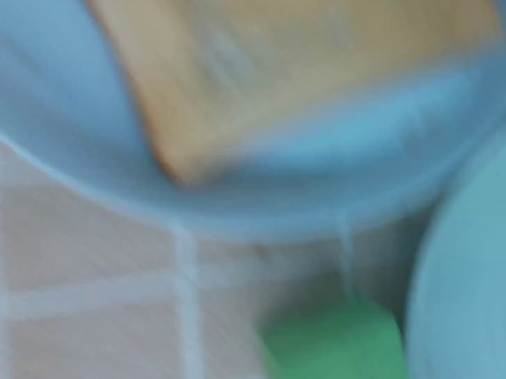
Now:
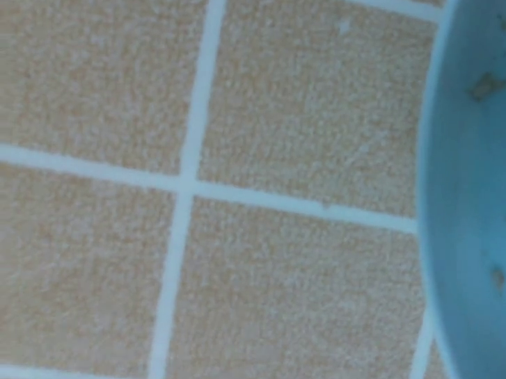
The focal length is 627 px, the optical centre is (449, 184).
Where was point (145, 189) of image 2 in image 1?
out of view
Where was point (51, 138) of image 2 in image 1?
out of view
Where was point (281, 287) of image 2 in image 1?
out of view
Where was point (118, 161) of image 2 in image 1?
out of view
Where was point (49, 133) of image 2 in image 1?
out of view
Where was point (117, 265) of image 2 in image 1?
out of view
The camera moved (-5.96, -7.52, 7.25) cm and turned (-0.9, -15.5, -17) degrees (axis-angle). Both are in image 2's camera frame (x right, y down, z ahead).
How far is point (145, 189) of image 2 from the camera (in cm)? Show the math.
In image 1: out of view, so can't triangulate
Depth: about 10.9 cm
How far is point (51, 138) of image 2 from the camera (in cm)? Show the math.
In image 1: out of view, so can't triangulate
Depth: about 10.5 cm
